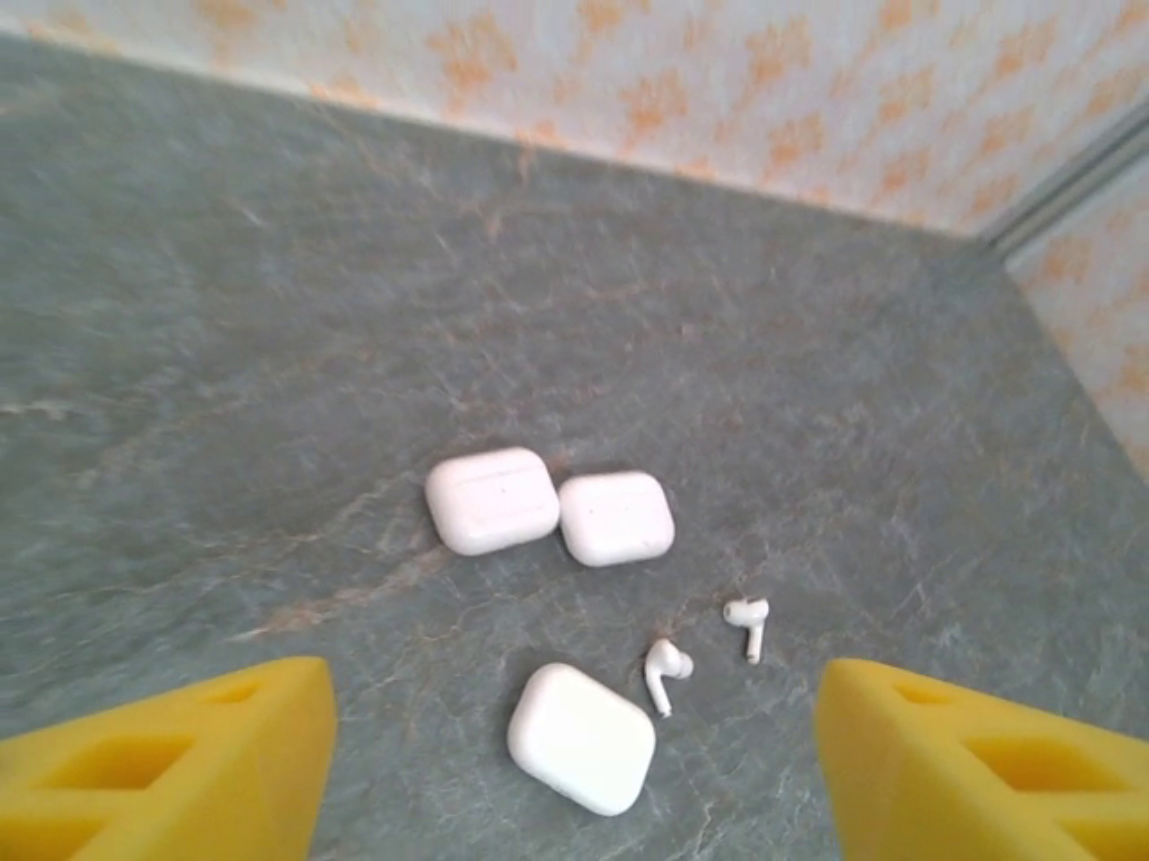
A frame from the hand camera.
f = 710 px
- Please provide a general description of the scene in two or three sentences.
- Three white cases with rounded corners and two loose white earbuds lie on a dark grey-green surface with a veined, marble-like pattern. Behind the surface is a pale covering with an orange floral pattern. Two yellow gripper fingers extend into the view from the lower left and lower right.
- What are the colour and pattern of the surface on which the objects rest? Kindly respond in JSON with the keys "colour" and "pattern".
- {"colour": "dark grey-green", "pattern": "marble-like veining"}
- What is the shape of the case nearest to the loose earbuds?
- A rectangle with rounded corners.
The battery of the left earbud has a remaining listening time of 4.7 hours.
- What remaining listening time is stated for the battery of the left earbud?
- The stated remaining listening time is 4.7 hours.
- Which one is more distant from the lens: the shut case near x=578, y=736 or the white earbuds near x=663, y=659? Reply in plain English.
- Of the shut case near x=578, y=736 and the white earbuds near x=663, y=659, the more distant from the viewpoint is the white earbuds.
- What would you say the width of the shut case near x=578, y=736 is? Reply in plain English.
- The shut case near x=578, y=736 is roughly 6.0 centimetres across.
